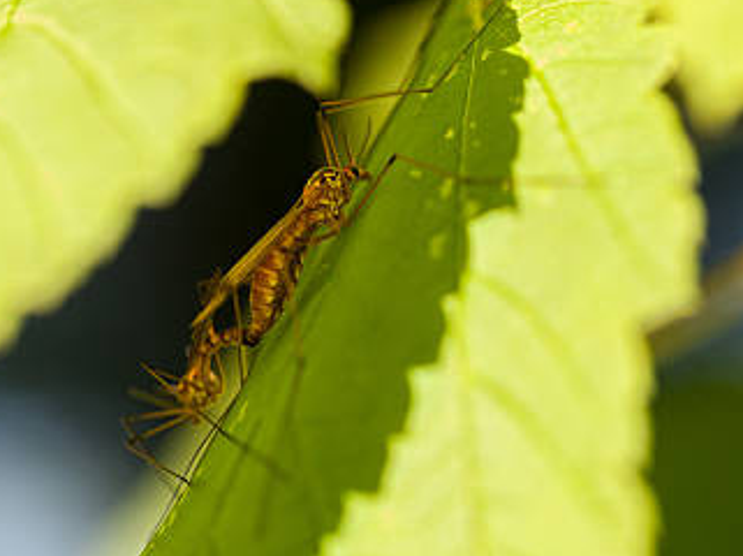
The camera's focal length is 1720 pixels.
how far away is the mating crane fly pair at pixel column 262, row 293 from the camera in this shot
Maybe 11.8cm.
